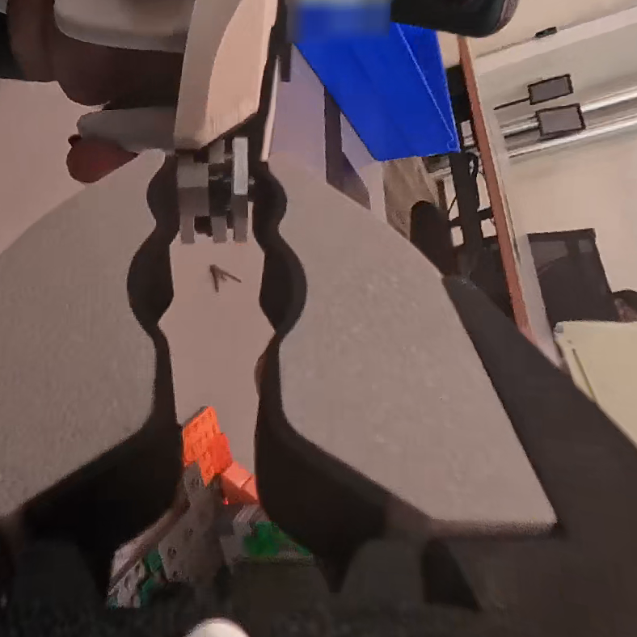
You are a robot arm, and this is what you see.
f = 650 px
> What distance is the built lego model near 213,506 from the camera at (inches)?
Maybe 13.8 inches.
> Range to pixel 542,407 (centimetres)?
I'd say 8.3 centimetres.
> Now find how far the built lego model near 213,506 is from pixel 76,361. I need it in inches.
Just about 11.3 inches.
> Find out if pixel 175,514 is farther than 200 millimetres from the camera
yes
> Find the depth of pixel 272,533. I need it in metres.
The camera is 0.337 metres from pixel 272,533.
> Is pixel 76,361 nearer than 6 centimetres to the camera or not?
no
